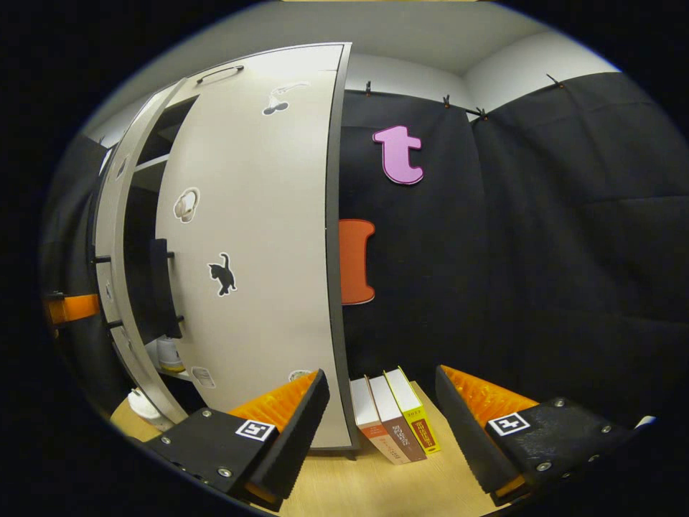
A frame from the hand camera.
**Which is farther out, the spot at (314, 139) or the spot at (494, 169)? Return JSON.**
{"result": "spot at (494, 169)"}

**Please tell me the depth of the spot at (539, 152) as seen from the camera. Answer in cm. Return JSON.**
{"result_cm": 52.6}

**How far away from the viewer does the spot at (466, 228) sit (cm)? Return JSON.**
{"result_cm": 74.4}

**Which of the spot at (404, 128) and the spot at (264, 306) is the camera farther from? Return JSON.**
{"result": "spot at (404, 128)"}

